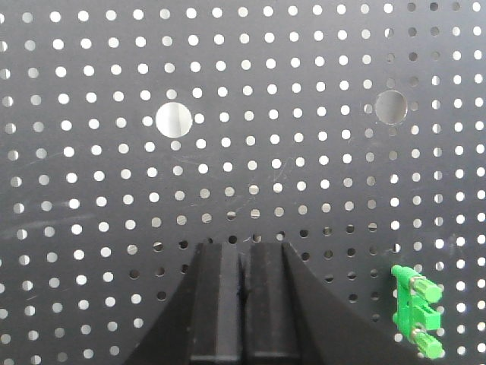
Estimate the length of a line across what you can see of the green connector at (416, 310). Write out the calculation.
Real size ≈ 4.1 cm
Endpoints: (416, 271), (417, 346)
Size in pixels = √((417 − 416)² + (346 − 271)²) = 75 px
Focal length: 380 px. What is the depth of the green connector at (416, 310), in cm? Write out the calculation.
Distance from the camera = focal length × real size ÷ size in pixels = 380 × 4.1 ÷ 75 = 20.8 cm
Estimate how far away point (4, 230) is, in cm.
22.2
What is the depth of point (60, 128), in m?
0.219
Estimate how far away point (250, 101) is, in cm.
23.0
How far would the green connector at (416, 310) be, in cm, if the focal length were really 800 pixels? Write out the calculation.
Distance from the camera = focal length × real size ÷ size in pixels = 800 × 4.1 ÷ 75 = 43.7 cm
